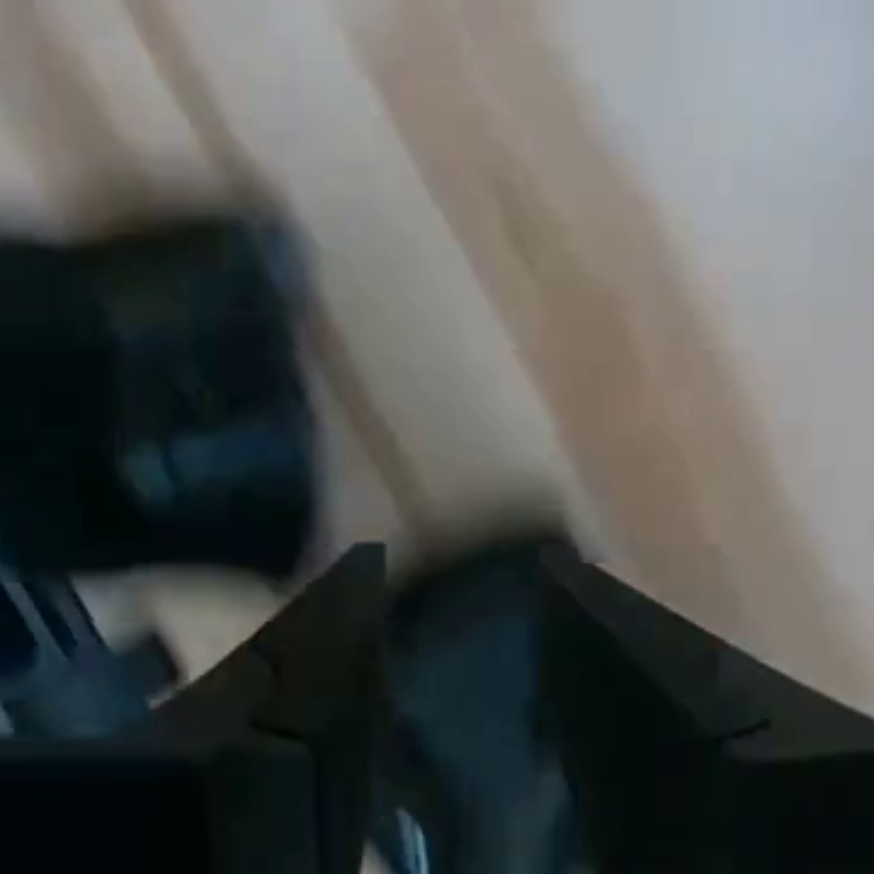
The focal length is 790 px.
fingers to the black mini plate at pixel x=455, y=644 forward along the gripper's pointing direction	6.4 cm
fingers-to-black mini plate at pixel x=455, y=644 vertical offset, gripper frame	5.5 cm down
